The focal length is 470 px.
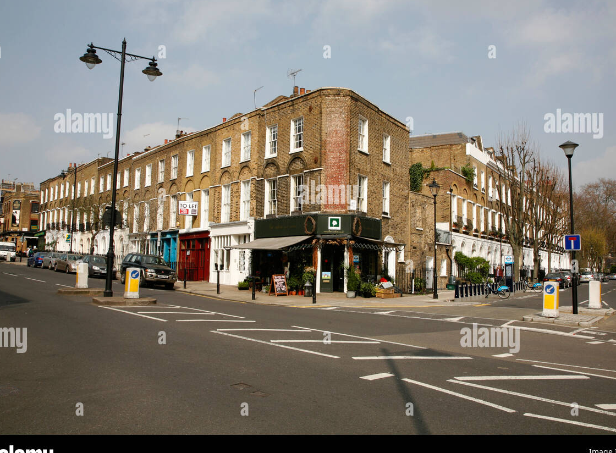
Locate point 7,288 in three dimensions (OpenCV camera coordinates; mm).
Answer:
(-12456, 2564, 19947)

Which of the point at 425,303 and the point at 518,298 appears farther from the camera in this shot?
the point at 518,298

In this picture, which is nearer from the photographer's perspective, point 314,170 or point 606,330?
point 606,330

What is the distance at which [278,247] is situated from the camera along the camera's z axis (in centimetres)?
2357

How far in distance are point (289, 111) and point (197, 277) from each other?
1363 centimetres

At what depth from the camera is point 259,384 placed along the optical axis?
20.5 ft

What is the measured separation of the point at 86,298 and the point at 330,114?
14.7 meters

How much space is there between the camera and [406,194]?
3026 centimetres

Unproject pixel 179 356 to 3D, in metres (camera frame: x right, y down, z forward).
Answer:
(-2.15, 2.17, 7.90)

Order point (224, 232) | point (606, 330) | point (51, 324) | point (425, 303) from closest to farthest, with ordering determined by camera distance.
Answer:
1. point (51, 324)
2. point (606, 330)
3. point (425, 303)
4. point (224, 232)

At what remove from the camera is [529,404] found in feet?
18.5

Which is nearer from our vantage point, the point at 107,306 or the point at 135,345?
the point at 135,345

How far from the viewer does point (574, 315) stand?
52.4 ft

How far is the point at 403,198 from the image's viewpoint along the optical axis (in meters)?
30.0

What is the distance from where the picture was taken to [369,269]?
26.7m

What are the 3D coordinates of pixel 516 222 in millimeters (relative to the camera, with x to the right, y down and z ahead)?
(18498, -375, 40583)

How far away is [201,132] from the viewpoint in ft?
112

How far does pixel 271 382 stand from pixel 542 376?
167 inches

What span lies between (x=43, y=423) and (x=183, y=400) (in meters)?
1.39

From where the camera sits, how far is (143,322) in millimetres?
11755

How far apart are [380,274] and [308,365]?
797 inches

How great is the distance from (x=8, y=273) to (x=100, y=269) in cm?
568
